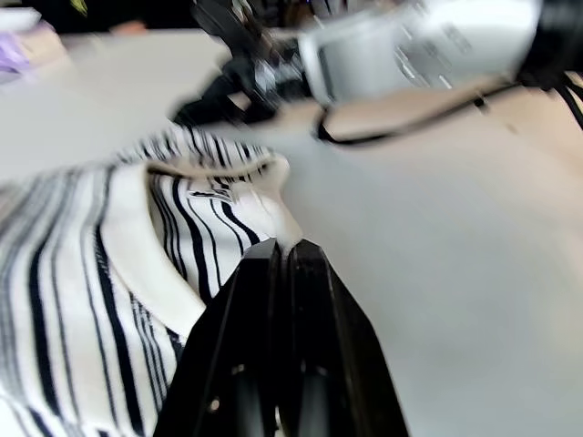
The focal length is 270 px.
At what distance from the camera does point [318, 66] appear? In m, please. About 0.20 m from the camera.
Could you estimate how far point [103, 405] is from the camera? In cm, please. Around 11 cm.
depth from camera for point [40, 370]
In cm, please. It's about 11 cm away.
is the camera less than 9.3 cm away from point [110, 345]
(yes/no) no
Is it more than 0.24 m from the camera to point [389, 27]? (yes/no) no
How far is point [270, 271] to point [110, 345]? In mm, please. That's roughly 96 mm.
